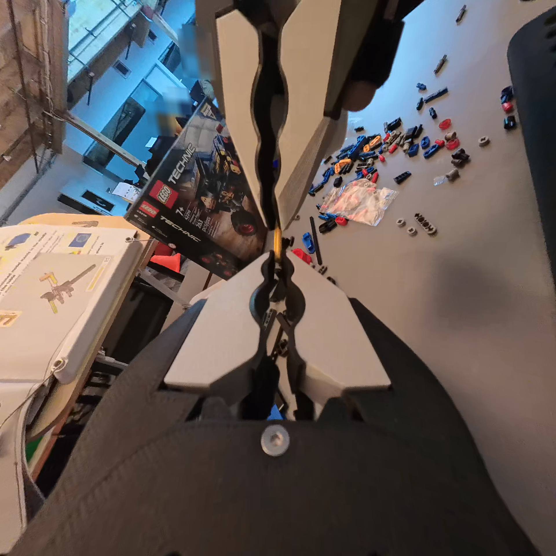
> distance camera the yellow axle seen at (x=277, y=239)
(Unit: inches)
5.6in
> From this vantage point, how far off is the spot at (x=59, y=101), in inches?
191.1in
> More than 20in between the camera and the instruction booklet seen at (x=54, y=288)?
no
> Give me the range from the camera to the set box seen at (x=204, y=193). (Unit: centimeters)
35.9cm
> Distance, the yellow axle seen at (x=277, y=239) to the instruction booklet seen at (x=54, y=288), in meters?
0.354m
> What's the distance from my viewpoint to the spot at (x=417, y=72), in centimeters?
33.3cm
